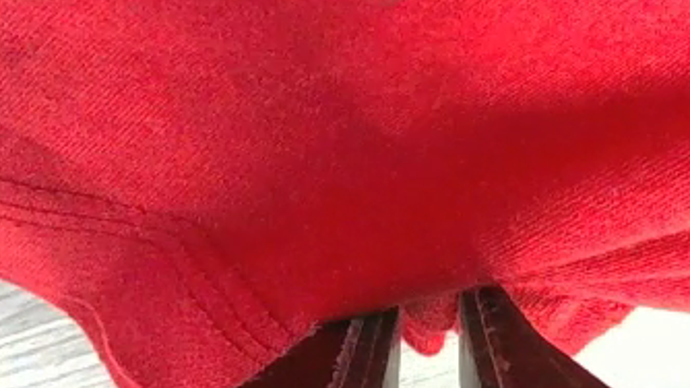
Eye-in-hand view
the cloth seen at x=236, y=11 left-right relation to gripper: Left.
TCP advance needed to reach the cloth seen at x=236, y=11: 0.015 m.
